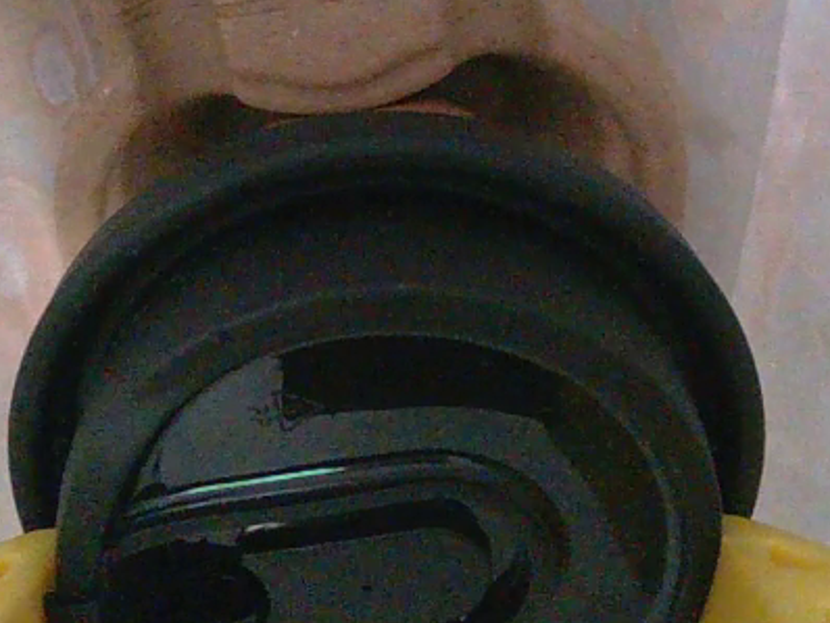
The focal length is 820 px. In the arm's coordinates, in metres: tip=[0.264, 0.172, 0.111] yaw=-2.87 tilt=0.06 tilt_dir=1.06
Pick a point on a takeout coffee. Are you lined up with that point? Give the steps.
Takeout coffee: at (382, 469)
Spot straight below the gripper: (383, 567)
Error right in the picture ≈ 0.000 m
Error up in the picture ≈ 0.020 m
Picture right, in the arm's axes = (cos(yaw), sin(yaw)) = (cos(-2.87), sin(-2.87)) = (-0.963, -0.268)
Picture up, in the arm's axes = (-sin(yaw), cos(yaw)) = (0.268, -0.963)
Move = error right × picture right + error up × picture up = 0.000 × (-0.963, -0.268) + 0.020 × (0.268, -0.963) = (0.005, -0.019) m
Target = tip + move = (0.264, 0.172) + (0.005, -0.019) = (0.269, 0.153) m
Distance to move = √(0.005² + (-0.019)²) = 0.01965 m
Lined up (within 0.02 m)? 0.01965 < 0.02, so yes
